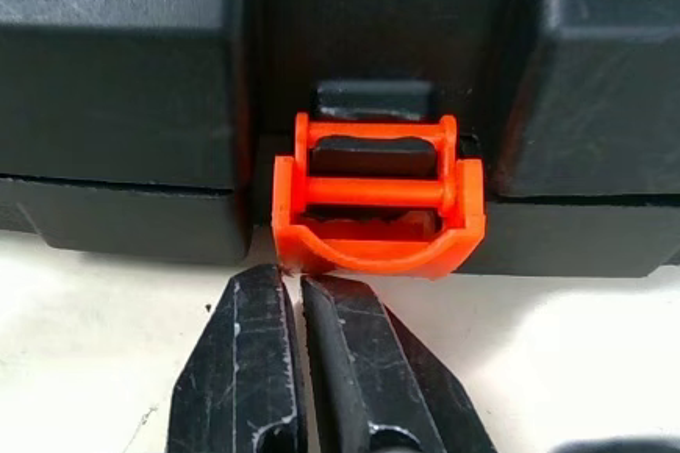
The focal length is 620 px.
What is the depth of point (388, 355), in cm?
7.3
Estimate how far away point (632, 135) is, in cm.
8.0
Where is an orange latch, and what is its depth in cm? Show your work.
Location: (432, 228)
Edge pixels: (377, 272), (380, 124)
Size in pixels = sqrt((380 - 377)^2 + (272 - 124)^2) = 148 px
Actual size: about 2.1 cm
Distance = focal length * actual size / size in pixels = 620 * 2.1 / 148 = 8.8 cm
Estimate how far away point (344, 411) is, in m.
0.068
